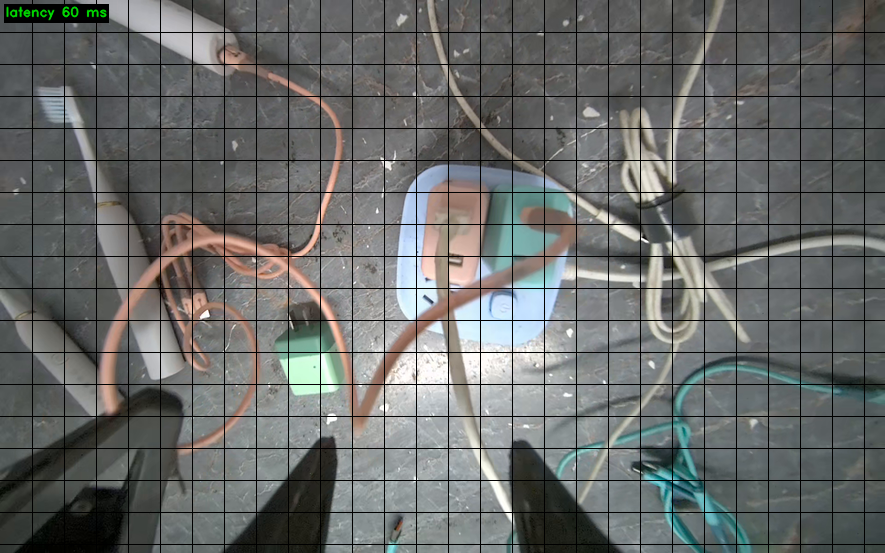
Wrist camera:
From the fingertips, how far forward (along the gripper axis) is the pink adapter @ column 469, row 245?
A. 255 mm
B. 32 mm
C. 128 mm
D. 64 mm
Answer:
D.
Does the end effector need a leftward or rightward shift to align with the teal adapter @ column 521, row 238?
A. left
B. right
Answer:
B.
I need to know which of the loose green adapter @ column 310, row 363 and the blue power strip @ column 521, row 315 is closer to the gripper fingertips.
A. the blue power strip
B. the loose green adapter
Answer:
A.
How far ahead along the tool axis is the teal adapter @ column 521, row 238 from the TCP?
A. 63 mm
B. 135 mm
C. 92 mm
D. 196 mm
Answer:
A.
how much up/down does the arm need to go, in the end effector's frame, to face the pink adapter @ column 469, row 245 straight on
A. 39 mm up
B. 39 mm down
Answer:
A.
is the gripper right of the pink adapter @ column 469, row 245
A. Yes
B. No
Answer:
B.
